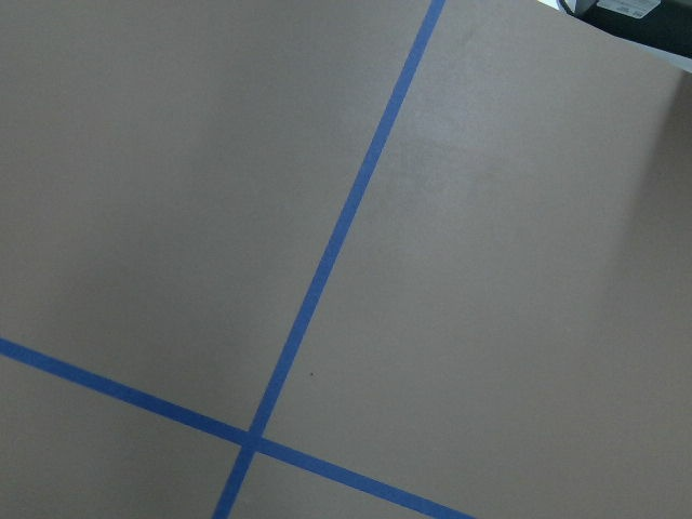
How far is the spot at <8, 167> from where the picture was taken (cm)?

34.3

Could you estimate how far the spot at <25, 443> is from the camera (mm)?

325

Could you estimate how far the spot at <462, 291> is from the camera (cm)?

37.3

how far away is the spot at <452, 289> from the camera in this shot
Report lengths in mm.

372

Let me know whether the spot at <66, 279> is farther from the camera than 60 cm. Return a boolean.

false

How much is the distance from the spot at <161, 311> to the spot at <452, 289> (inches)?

8.2

